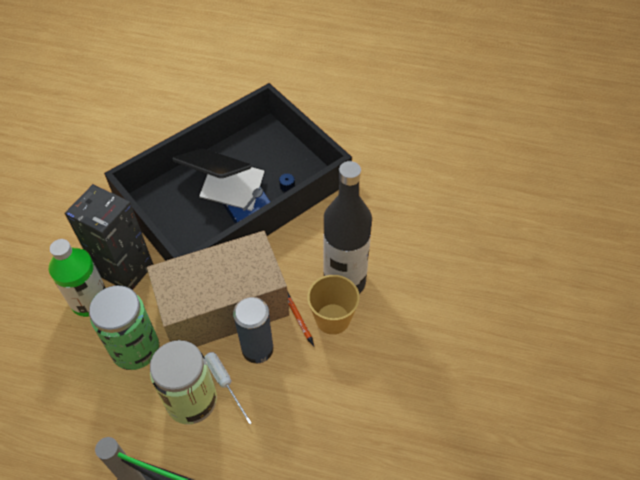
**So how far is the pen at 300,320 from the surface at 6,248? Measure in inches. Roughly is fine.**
About 22 in

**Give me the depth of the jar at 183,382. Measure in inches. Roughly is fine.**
About 38 in

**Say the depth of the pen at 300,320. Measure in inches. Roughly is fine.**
About 45 in

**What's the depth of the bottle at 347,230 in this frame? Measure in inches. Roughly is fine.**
About 40 in

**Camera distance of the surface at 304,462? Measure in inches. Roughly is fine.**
About 40 in

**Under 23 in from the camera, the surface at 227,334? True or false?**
False

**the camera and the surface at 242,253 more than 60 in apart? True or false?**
False

